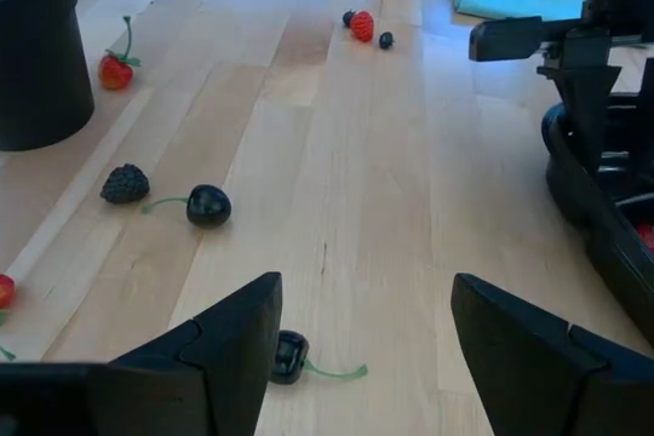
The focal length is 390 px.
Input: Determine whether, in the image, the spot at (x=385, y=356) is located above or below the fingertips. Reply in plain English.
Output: In the image, the spot at (x=385, y=356) is below the fingertips.
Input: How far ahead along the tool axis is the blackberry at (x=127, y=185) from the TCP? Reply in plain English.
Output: The blackberry at (x=127, y=185) lies ahead of the gripper tips, along the gripper axis, by 12.8 centimetres.
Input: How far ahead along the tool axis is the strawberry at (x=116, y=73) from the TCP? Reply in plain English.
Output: The strawberry at (x=116, y=73) lies ahead of the gripper tips, along the gripper axis, by 22.2 centimetres.
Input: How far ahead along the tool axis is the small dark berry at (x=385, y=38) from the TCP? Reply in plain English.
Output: The small dark berry at (x=385, y=38) lies ahead of the gripper tips, along the gripper axis, by 32.5 centimetres.
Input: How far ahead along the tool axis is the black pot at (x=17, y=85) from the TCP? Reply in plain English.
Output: The black pot at (x=17, y=85) lies ahead of the gripper tips, along the gripper axis, by 13.8 centimetres.
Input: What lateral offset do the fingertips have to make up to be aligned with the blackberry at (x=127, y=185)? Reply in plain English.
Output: I need to move sideways to line up with the blackberry at (x=127, y=185), and the move is 13.3 centimetres left.
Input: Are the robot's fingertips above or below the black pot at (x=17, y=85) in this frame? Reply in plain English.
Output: In the frame, the robot's fingertips are below the black pot at (x=17, y=85).
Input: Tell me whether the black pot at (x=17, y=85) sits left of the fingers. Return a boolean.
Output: True
